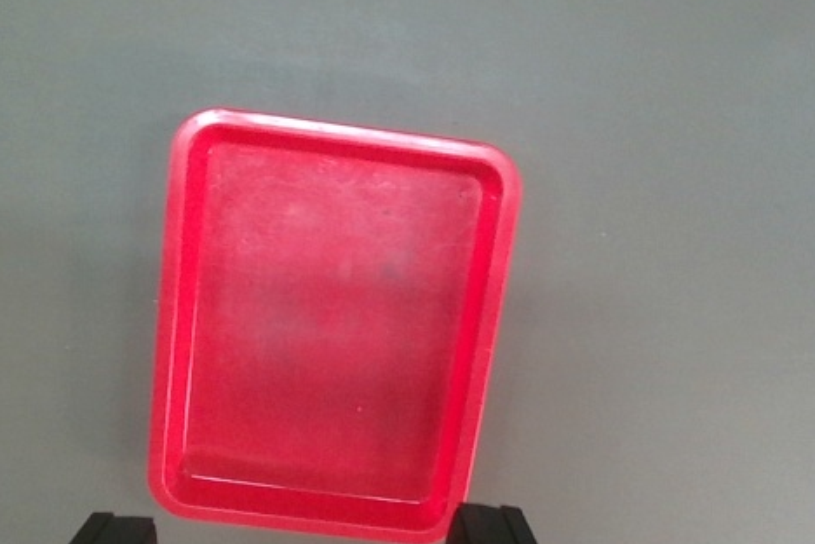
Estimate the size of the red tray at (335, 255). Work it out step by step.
Real size ≈ 32.8 cm
Edges: (298, 528), (351, 127)
Size in the image = √((351 - 298)² + (528 - 127)²) = 404 px
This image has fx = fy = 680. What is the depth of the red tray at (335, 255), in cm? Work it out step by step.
Distance from the camera = focal length × real size / size in the image = 680 × 32.8 / 404 = 55.2 cm
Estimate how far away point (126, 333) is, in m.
0.560
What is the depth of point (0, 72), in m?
0.517
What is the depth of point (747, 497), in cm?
59.3
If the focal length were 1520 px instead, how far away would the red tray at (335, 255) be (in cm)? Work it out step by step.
Distance from the camera = focal length × real size / size in the image = 1520 × 32.8 / 404 = 123.4 cm
